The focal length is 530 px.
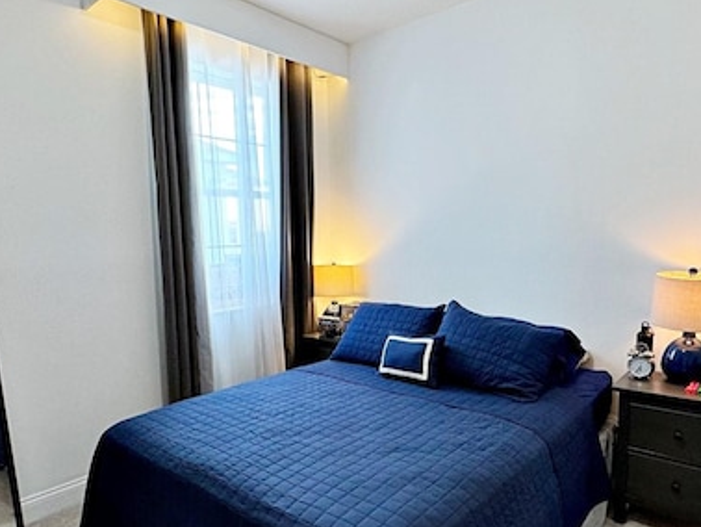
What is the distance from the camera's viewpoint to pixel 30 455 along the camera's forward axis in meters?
2.58

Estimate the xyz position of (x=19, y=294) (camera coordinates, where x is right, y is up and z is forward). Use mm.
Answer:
(-1534, -151, 2559)

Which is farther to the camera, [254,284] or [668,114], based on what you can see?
[254,284]

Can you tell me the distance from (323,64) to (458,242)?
59.7 inches

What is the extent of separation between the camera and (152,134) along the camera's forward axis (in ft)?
9.74

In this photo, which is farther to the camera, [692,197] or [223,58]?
[223,58]

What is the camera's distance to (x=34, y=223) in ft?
8.54

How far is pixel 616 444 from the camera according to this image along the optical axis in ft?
7.57

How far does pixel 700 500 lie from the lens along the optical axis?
2.07 metres

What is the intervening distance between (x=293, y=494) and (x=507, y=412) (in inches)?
40.5

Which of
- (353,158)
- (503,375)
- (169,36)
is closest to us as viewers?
(503,375)

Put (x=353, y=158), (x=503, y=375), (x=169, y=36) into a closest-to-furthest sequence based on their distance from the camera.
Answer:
(x=503, y=375) < (x=169, y=36) < (x=353, y=158)

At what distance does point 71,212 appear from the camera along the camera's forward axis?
107 inches

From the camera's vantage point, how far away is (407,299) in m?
3.58

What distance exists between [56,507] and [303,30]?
10.1ft

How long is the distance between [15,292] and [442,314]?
2.14m

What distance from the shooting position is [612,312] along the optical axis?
8.84 ft

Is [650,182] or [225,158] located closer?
[650,182]

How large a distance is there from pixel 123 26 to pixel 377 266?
6.68ft

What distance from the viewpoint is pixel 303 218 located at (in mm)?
3713

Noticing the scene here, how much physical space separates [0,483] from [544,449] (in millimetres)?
2346

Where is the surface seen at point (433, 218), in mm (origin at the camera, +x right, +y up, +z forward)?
(538, 282, 3416)

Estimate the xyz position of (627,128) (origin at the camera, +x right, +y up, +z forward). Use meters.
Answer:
(1.39, 0.66, 2.64)
